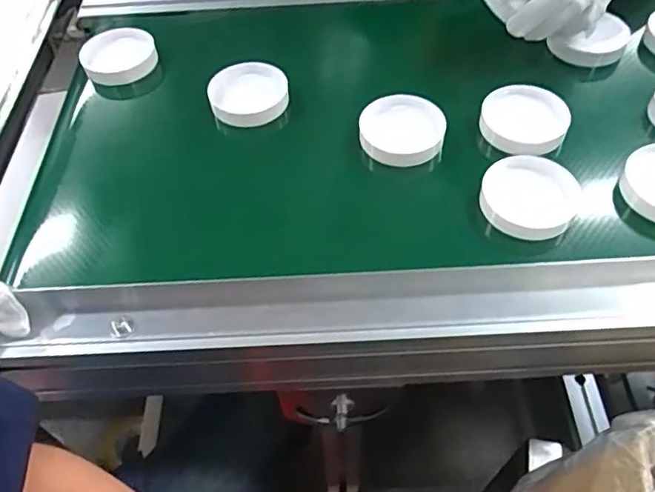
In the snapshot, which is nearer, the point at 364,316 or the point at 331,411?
the point at 364,316

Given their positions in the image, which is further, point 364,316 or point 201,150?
point 201,150

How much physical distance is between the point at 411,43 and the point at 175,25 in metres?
0.305

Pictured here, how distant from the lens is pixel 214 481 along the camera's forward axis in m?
0.555

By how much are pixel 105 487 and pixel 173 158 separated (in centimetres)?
47.6

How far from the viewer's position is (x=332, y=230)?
0.894 m

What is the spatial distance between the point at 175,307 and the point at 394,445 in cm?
76.4

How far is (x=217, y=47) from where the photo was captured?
2.373 ft

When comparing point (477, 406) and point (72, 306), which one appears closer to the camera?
point (72, 306)

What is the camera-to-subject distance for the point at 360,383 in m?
0.472

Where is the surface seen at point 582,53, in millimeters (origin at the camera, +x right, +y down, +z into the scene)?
(261, -196, 586)

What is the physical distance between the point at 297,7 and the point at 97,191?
0.341 metres

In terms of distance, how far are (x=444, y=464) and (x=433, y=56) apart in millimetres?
728

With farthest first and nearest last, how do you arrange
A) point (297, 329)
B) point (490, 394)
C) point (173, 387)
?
1. point (490, 394)
2. point (173, 387)
3. point (297, 329)

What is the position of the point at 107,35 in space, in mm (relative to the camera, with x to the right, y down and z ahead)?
(-243, -233, 636)

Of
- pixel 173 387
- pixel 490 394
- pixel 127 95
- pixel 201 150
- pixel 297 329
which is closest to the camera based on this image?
pixel 297 329

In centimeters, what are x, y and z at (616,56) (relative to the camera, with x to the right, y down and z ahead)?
(29.5, -19.3, 58.6)

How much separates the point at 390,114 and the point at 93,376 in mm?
343

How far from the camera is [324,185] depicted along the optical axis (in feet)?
2.861

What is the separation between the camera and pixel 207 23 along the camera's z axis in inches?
27.40

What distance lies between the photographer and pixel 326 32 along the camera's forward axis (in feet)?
2.455

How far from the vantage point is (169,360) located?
42.5 centimetres

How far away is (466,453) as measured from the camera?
3.503ft
